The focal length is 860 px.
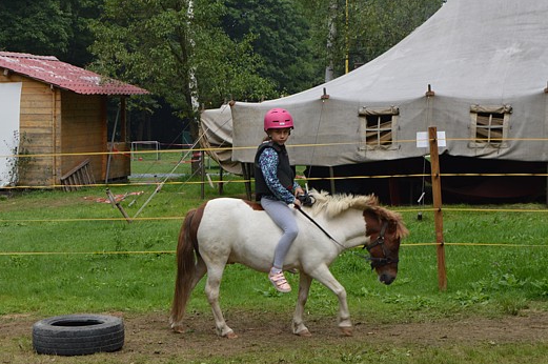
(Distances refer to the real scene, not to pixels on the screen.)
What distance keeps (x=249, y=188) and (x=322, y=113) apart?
2.26 metres

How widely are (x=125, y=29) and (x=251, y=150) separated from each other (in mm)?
7333

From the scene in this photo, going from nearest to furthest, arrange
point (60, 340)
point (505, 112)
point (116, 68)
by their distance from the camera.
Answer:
point (60, 340) < point (505, 112) < point (116, 68)

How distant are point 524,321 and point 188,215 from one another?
326cm

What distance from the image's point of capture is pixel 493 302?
342 inches

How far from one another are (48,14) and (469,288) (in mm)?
32677

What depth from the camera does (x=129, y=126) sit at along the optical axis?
48.7 m

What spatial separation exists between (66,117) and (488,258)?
1514cm

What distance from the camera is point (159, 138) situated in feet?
161

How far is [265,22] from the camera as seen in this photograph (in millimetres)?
49551

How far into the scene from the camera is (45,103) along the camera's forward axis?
73.4 feet

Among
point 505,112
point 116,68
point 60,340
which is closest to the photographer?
point 60,340

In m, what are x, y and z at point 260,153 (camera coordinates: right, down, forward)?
(-0.12, -0.26, 7.65)

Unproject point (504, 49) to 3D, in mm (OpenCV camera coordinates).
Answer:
(4986, -2856, 18275)

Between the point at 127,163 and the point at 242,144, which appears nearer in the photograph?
the point at 242,144

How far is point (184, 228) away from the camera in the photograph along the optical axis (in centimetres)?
782

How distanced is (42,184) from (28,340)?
49.8 ft

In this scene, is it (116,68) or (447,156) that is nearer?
(447,156)

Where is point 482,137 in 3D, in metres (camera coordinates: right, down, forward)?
(4.05, -0.87, 16.49)

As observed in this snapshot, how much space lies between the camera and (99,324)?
24.1ft

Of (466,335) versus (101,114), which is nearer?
(466,335)

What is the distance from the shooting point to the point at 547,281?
9.11 meters

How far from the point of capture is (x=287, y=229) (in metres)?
7.53
